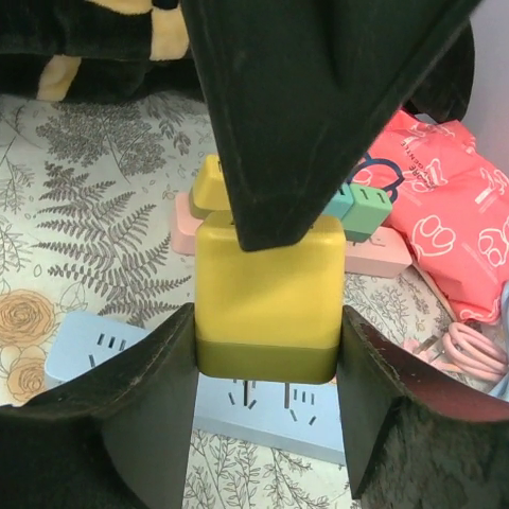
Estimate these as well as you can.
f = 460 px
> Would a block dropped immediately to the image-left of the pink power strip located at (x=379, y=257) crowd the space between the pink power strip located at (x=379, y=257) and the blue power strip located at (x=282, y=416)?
yes
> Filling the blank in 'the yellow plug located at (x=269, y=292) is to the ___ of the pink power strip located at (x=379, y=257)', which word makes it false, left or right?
right
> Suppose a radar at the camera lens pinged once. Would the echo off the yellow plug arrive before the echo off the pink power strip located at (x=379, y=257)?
yes
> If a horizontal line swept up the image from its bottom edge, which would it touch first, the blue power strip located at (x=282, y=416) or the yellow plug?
the blue power strip
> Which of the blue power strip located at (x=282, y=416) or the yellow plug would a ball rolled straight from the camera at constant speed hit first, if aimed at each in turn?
the yellow plug
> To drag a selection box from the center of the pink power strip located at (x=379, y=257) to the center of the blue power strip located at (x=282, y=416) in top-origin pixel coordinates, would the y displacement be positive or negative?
positive
